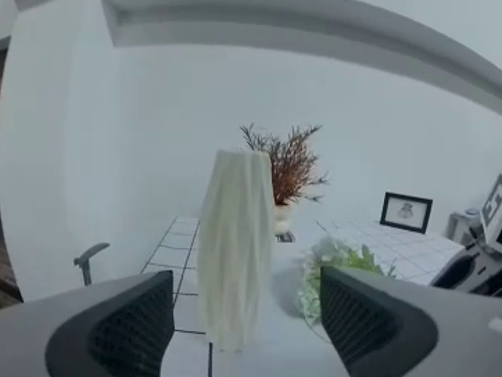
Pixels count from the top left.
(1) the depth at the tall ribbed white vase @ [235, 237]? Answer in a sentence.
Solution: The estimated depth of the tall ribbed white vase @ [235, 237] from the camera is 159 mm.
(2) Can I get the width of the tall ribbed white vase @ [235, 237]? Answer in a sentence.
Solution: The estimated width of the tall ribbed white vase @ [235, 237] is 63 mm.
(3) Report the depth value at the flowers @ [311, 276]. Answer in a sentence.
Solution: Along the camera's viewing axis, the flowers @ [311, 276] is 260 mm out.
